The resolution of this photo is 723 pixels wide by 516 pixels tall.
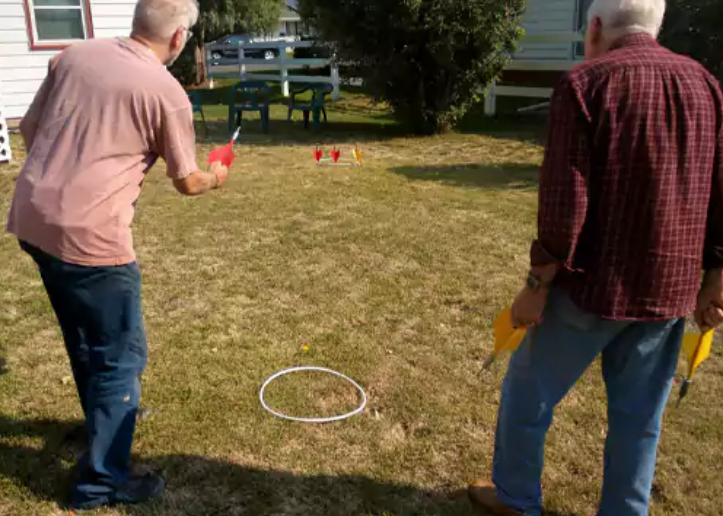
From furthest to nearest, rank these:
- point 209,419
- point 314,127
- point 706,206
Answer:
1. point 314,127
2. point 209,419
3. point 706,206

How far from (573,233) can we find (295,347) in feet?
7.93

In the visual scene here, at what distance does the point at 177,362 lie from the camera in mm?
3916

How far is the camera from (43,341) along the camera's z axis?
4157mm

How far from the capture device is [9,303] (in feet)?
15.4

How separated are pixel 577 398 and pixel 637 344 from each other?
143cm

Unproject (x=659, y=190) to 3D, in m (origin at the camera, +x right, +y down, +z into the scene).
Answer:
(0.87, -0.20, 2.02)

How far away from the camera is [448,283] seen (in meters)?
5.10

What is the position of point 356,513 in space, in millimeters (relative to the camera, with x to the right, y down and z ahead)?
(-20, 1016, 2751)

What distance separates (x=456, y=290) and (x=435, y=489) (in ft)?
7.28

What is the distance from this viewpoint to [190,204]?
24.1ft

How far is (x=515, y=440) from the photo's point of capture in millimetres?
2466

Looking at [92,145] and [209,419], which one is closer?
[92,145]

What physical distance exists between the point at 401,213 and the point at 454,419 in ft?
12.3

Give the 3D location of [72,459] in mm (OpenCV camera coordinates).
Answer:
(-1285, 896, 3050)

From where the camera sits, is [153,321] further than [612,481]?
Yes

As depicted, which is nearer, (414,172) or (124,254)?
(124,254)

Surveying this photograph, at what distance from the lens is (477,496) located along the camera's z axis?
276 centimetres

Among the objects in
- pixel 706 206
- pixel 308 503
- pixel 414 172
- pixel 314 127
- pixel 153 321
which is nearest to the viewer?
pixel 706 206

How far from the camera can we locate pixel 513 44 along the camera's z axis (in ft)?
38.9

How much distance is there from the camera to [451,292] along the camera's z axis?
4.94 metres

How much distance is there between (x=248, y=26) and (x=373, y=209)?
954 inches

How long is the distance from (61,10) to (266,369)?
10.9m
